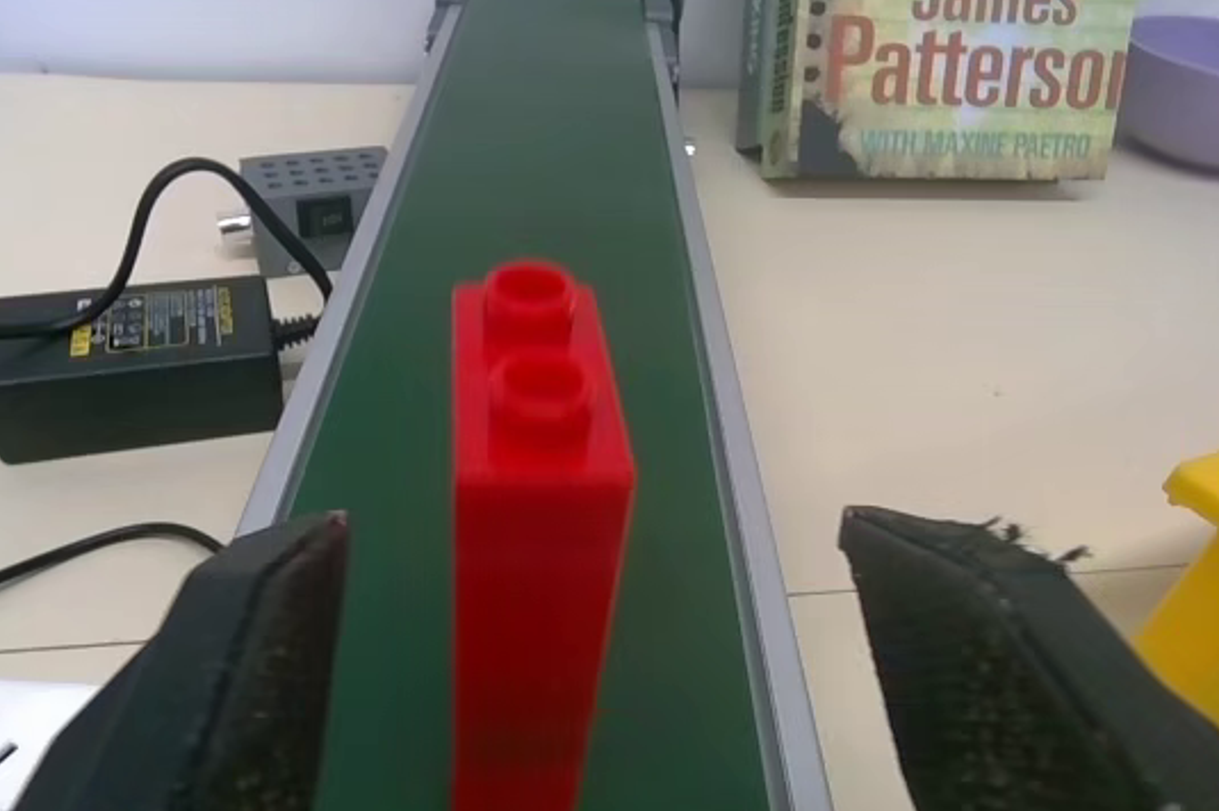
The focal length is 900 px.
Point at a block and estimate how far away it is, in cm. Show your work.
Location: (538, 543)
Edges: (455, 555), (623, 556)
Size in pixels = √((623 - 455)² + (556 - 555)²) = 168 px
Physical size ≈ 1.6 cm
Depth = focal length × physical size / size in pixels = 900 × 1.6 / 168 = 8.6 cm
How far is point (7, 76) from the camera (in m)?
0.512
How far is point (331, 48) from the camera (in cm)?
51.8
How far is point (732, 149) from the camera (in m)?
0.482
